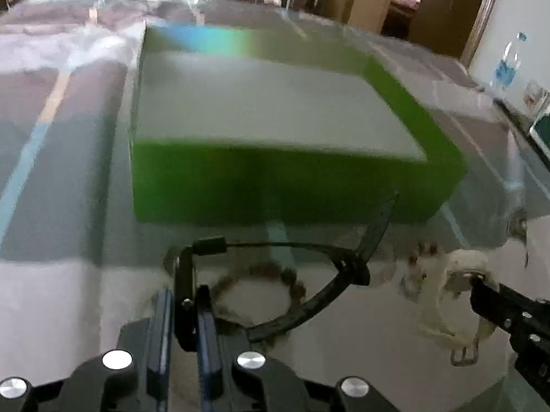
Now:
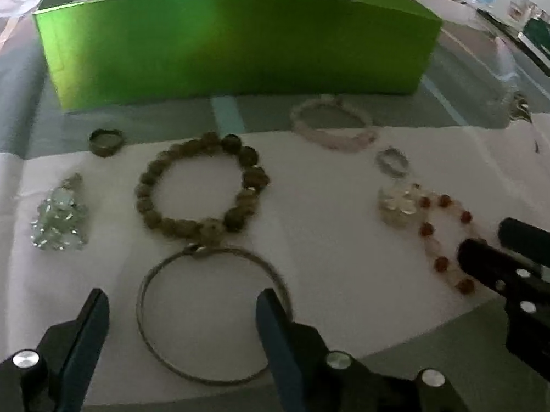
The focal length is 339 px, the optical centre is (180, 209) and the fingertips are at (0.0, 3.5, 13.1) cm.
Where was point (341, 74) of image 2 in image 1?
[372, 206]
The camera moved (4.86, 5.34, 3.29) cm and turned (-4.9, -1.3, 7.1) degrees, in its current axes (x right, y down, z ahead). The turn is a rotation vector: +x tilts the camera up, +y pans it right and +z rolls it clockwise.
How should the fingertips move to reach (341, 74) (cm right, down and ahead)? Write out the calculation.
In image 1: (372, 206)
Lens distortion: too large to triangulate
Estimated depth ≈ 20.2 cm
Right of the camera ≈ 11.2 cm
Down from the camera ≈ -9.3 cm
From the fingertips = (right, down, depth) - fingertips = (11.2, -9.3, 20.2) - (0.0, 3.5, 13.1) = (11.2, -12.8, 7.1) cm
If I closed now, would that point be between the fingertips? no
